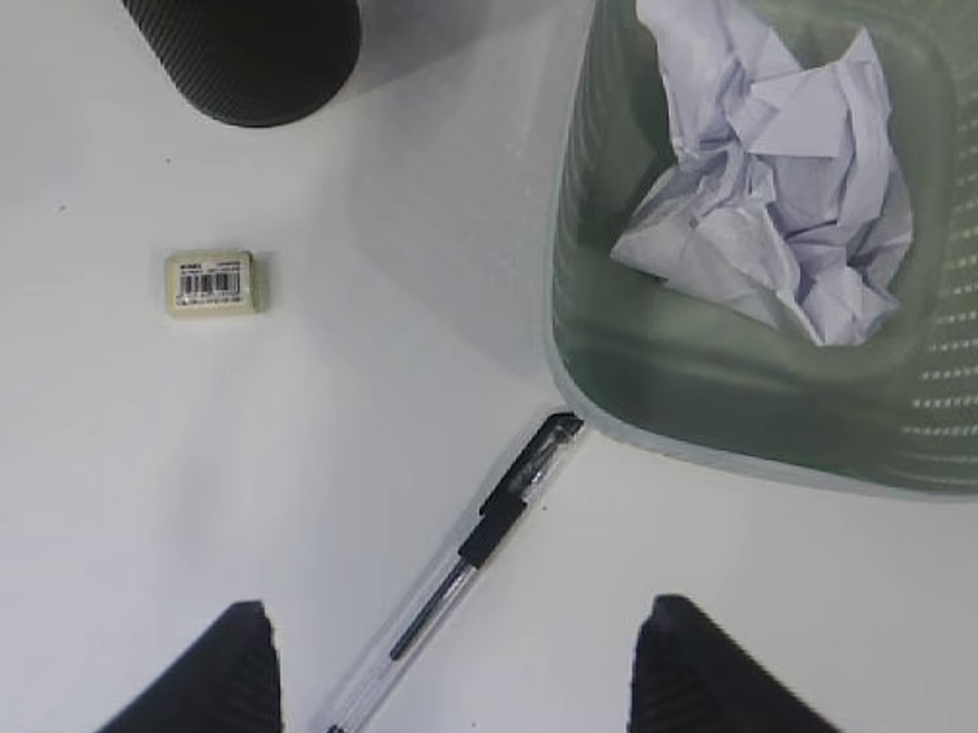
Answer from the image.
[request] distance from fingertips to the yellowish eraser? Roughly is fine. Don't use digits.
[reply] twenty-six centimetres
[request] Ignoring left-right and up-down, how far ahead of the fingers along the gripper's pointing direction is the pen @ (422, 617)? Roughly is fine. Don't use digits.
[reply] nineteen centimetres
